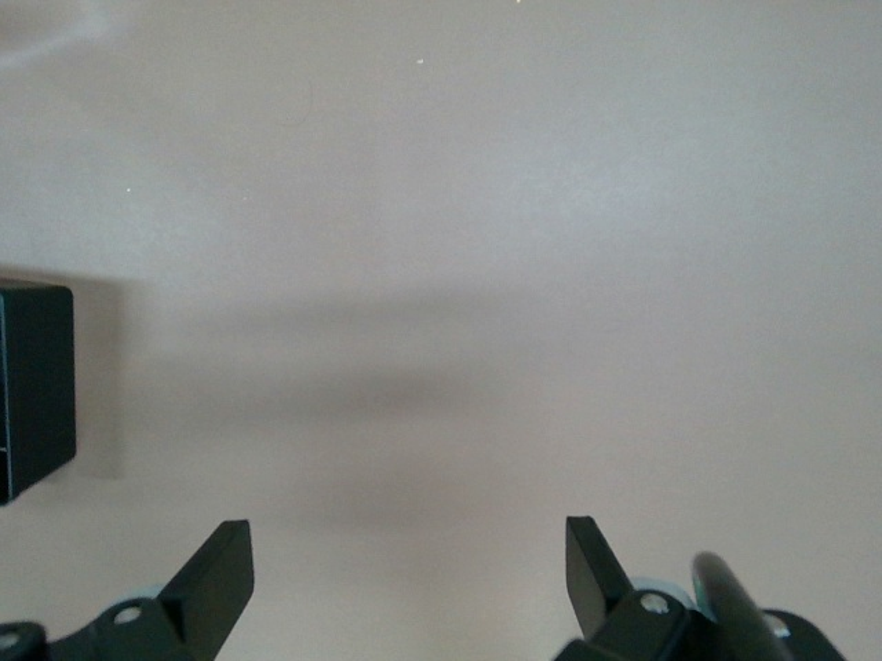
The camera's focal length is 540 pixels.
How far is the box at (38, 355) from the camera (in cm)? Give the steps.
True span ≈ 22.5 cm
Endpoints: (38, 282), (38, 482)
Span in the image = 482 - 282 = 200 px
Depth = focal length * true span / span in the image = 540 * 22.5 / 200 = 60.8 cm
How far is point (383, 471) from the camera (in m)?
0.629
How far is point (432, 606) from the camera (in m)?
0.653
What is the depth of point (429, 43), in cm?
54.3
